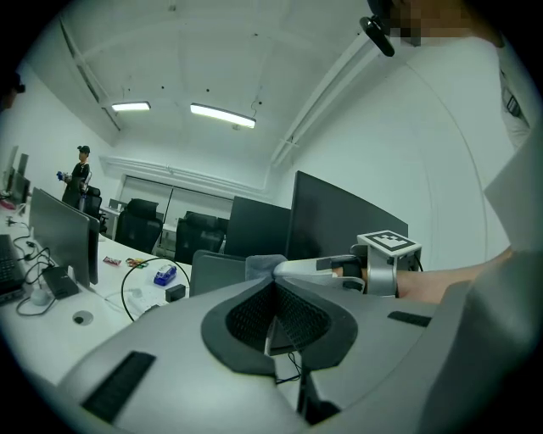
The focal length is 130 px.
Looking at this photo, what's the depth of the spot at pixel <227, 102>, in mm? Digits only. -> 1969
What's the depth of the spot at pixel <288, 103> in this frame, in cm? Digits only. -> 190.0
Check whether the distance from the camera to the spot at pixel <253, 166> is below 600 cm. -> yes
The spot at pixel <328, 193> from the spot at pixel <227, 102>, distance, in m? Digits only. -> 2.983
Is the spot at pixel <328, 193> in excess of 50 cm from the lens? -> no
